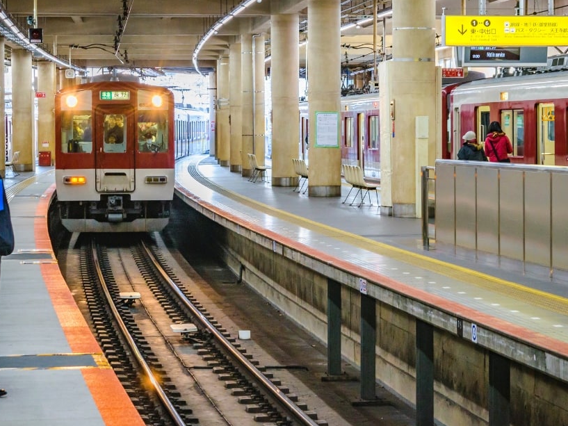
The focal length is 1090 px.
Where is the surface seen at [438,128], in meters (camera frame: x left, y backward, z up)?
(-2.98, -21.06, 1.62)

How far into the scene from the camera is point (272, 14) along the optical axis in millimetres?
32057

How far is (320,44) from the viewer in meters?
27.2

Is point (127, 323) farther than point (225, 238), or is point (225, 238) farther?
point (225, 238)

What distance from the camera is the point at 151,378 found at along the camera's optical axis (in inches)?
484

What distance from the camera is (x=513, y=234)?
12704 mm

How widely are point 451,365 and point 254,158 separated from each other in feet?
88.2

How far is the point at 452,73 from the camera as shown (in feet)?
90.4

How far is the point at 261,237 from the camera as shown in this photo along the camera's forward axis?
17.6 meters

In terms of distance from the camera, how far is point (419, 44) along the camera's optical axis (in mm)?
20170

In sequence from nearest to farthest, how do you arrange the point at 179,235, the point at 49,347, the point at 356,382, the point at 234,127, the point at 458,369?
the point at 49,347
the point at 458,369
the point at 356,382
the point at 179,235
the point at 234,127

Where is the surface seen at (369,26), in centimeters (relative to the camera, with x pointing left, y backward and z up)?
(-323, -4126, 704)

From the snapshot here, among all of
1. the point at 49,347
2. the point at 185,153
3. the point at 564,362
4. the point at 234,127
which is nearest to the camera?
the point at 564,362

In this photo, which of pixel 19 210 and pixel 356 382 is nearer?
pixel 356 382

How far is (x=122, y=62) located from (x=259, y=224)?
4212cm

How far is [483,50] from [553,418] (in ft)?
35.2

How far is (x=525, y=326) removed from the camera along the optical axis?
29.2 feet

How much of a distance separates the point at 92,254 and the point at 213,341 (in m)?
11.2

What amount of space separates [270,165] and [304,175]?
2238 centimetres

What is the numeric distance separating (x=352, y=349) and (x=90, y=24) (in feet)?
96.5

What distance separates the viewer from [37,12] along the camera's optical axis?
34191 millimetres

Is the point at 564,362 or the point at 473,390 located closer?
the point at 564,362

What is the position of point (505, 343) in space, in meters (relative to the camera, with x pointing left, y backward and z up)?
(-1.70, -8.39, -1.00)
